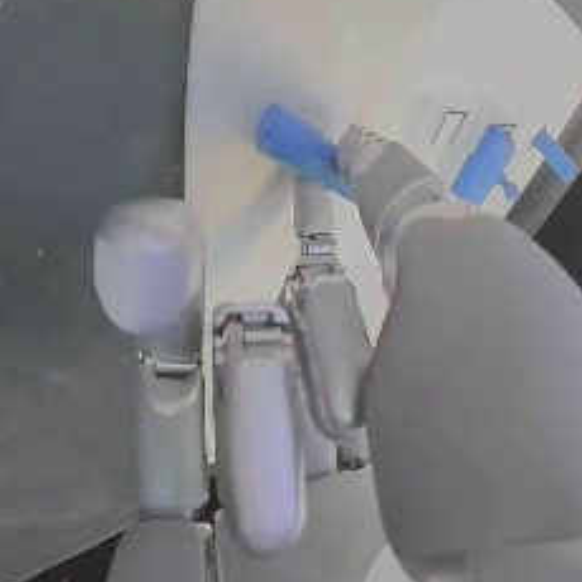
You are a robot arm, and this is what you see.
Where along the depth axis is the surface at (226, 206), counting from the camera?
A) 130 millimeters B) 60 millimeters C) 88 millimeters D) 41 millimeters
A
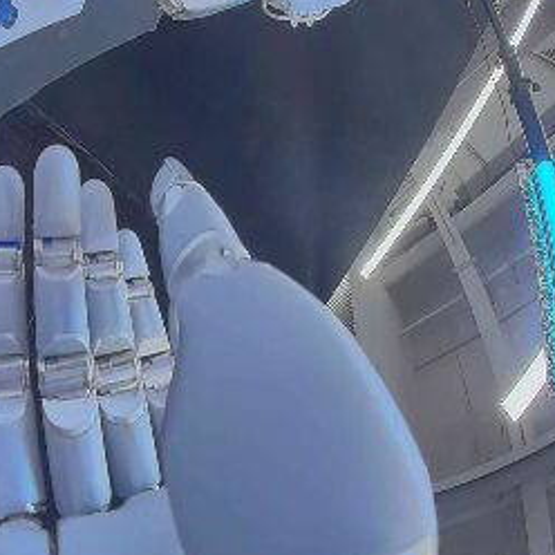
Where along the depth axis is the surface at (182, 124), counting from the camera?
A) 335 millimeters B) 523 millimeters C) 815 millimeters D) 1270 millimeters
C
